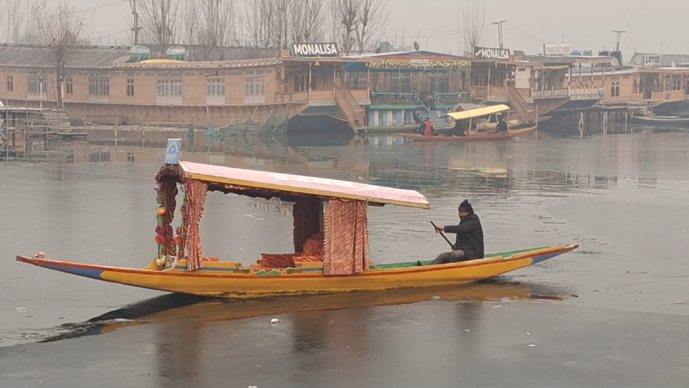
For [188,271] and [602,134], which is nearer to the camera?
[188,271]

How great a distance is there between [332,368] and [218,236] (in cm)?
881

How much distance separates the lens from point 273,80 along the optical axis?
55.6 metres

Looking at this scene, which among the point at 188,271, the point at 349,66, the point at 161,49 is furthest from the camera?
the point at 161,49

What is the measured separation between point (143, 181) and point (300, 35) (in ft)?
156

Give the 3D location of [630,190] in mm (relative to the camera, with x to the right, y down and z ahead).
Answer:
(7966, -96, 27438)

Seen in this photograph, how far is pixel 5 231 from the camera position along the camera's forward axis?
61.8ft

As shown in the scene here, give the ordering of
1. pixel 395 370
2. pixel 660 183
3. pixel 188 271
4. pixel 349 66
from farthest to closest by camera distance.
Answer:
pixel 349 66
pixel 660 183
pixel 188 271
pixel 395 370

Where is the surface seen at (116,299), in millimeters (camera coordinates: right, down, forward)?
(-3095, 1425, 13367)

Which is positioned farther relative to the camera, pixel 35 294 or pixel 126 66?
pixel 126 66

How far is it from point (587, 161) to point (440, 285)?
81.5ft

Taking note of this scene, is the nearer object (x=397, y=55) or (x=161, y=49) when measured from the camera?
(x=397, y=55)

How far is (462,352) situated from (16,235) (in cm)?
1064

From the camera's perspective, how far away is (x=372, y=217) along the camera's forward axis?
21656 mm

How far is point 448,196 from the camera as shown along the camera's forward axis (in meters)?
25.7

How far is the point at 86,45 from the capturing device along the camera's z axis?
231 feet

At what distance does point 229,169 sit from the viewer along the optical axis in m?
13.4

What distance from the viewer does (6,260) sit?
16047 millimetres

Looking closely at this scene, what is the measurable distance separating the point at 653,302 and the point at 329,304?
449cm

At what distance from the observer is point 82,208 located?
22.3m

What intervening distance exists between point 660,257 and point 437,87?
1799 inches

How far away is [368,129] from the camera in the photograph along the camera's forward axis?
55.6 meters

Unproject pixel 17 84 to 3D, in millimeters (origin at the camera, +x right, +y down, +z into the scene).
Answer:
(-21808, -7314, 65750)
